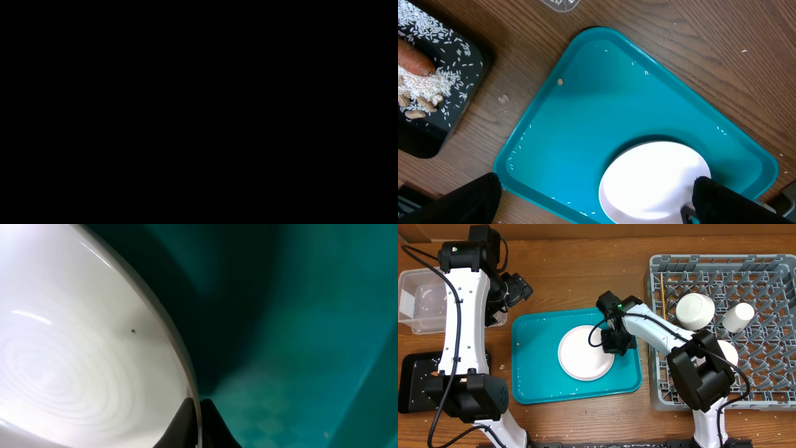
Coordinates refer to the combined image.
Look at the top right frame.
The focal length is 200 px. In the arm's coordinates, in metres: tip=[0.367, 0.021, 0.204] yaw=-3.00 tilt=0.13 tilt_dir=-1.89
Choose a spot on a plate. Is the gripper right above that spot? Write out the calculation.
Plate: pixel (653, 180)
Where the gripper would land: (589, 87)
Gap right in the image ≈ 0.111 m
Gap up in the image ≈ -0.164 m
Image right, in the arm's axes = (cos(yaw), sin(yaw)) = (cos(-3.00), sin(-3.00)) = (-0.990, -0.141)
Image up, in the arm's axes = (-sin(yaw), cos(yaw)) = (0.141, -0.990)
Move = gap right × image right + gap up × image up = 0.111 × (-0.990, -0.141) + (-0.164) × (0.141, -0.990) = (-0.133, 0.147) m
Target = tip + move = (0.367, 0.021) + (-0.133, 0.147) = (0.234, 0.168) m
Distance to move = √((-0.133)² + 0.147²) = 0.198 m
Lined up (within 0.02 m)? 0.198 ≥ 0.02, so no
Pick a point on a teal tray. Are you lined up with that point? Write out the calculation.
Teal tray: pixel (584, 112)
Where the gripper would land: (589, 87)
Gap right in the image ≈ -0.006 m
Gap up in the image ≈ -0.037 m
Image right, in the arm's axes = (cos(yaw), sin(yaw)) = (cos(-3.00), sin(-3.00)) = (-0.990, -0.141)
Image up, in the arm's axes = (-sin(yaw), cos(yaw)) = (0.141, -0.990)
Move = gap right × image right + gap up × image up = -0.006 × (-0.990, -0.141) + (-0.037) × (0.141, -0.990) = (0.001, 0.037) m
Target = tip + move = (0.367, 0.021) + (0.001, 0.037) = (0.368, 0.058) m
Distance to move = √(0.001² + 0.037²) = 0.037 m
Lined up (within 0.02 m)? 0.037 ≥ 0.02, so no
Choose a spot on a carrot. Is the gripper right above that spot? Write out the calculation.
Carrot: pixel (413, 59)
Where the gripper would land: (589, 87)
Gap right in the image ≈ -0.217 m
Gap up in the image ≈ 0.041 m
Image right, in the arm's axes = (cos(yaw), sin(yaw)) = (cos(-3.00), sin(-3.00)) = (-0.990, -0.141)
Image up, in the arm's axes = (-sin(yaw), cos(yaw)) = (0.141, -0.990)
Move = gap right × image right + gap up × image up = -0.217 × (-0.990, -0.141) + 0.041 × (0.141, -0.990) = (0.221, -0.010) m
Target = tip + move = (0.367, 0.021) + (0.221, -0.010) = (0.588, 0.011) m
Distance to move = √(0.221² + (-0.010)²) = 0.221 m
Lined up (within 0.02 m)? 0.221 ≥ 0.02, so no
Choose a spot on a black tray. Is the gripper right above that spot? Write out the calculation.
Black tray: pixel (467, 93)
Where the gripper would land: (589, 87)
Gap right in the image ≈ -0.172 m
Gap up in the image ≈ -0.006 m
Image right, in the arm's axes = (cos(yaw), sin(yaw)) = (cos(-3.00), sin(-3.00)) = (-0.990, -0.141)
Image up, in the arm's axes = (-sin(yaw), cos(yaw)) = (0.141, -0.990)
Move = gap right × image right + gap up × image up = -0.172 × (-0.990, -0.141) + (-0.006) × (0.141, -0.990) = (0.169, 0.030) m
Target = tip + move = (0.367, 0.021) + (0.169, 0.030) = (0.536, 0.051) m
Distance to move = √(0.169² + 0.030²) = 0.172 m
Lined up (within 0.02 m)? 0.172 ≥ 0.02, so no
